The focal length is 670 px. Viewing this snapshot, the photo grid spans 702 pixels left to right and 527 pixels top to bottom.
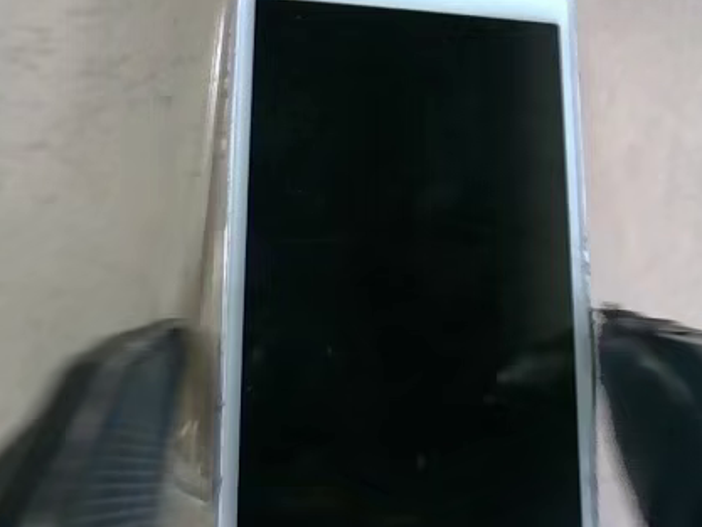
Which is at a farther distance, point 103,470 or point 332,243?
point 332,243

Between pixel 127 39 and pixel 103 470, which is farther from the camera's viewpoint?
pixel 127 39

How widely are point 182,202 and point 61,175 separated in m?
0.020

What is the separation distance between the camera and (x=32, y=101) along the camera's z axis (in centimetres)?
10.7

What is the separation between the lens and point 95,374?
7.6 cm

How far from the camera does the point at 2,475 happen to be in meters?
0.061

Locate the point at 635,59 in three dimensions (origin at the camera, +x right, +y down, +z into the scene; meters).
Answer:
(0.053, -0.038, 0.127)

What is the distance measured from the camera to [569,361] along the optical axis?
0.322ft

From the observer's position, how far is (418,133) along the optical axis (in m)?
0.102

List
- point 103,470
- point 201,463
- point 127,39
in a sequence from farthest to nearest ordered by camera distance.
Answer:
point 127,39, point 201,463, point 103,470

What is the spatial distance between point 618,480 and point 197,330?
0.252 feet

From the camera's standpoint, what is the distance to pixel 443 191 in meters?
0.101

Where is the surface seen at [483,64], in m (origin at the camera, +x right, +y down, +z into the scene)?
(0.021, -0.031, 0.106)

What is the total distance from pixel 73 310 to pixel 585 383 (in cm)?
7.9

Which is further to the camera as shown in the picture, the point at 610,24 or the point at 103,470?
the point at 610,24

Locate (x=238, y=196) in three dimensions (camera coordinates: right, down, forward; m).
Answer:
(-0.016, -0.010, 0.095)

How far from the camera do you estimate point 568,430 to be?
0.311 ft

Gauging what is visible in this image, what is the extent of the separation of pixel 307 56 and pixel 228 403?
5.3 cm

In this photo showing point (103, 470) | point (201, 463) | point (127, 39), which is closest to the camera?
point (103, 470)

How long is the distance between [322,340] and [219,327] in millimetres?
15

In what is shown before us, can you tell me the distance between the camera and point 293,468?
0.090 meters

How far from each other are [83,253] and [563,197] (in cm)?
7.6

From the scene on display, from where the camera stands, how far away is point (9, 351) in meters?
0.101
